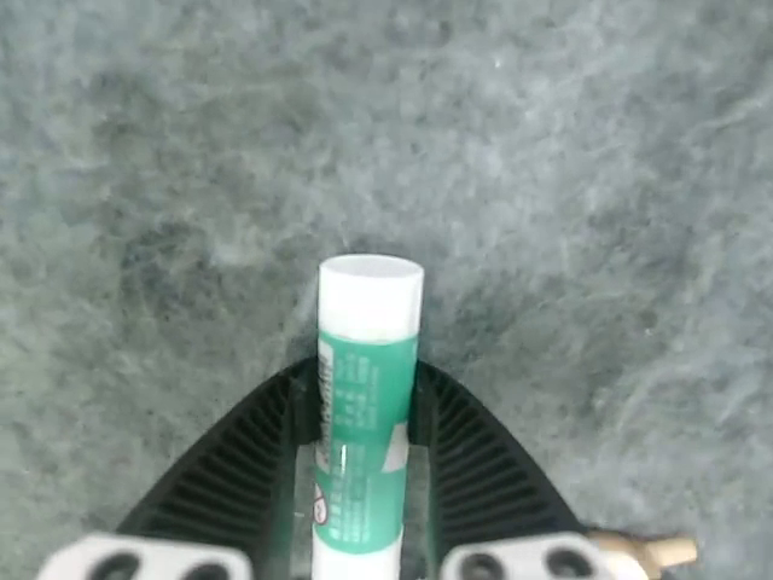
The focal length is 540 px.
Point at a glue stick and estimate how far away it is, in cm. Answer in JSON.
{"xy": [368, 293], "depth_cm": 10.5}
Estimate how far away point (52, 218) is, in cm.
11.0
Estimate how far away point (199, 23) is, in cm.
9.8
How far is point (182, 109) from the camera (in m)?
0.103
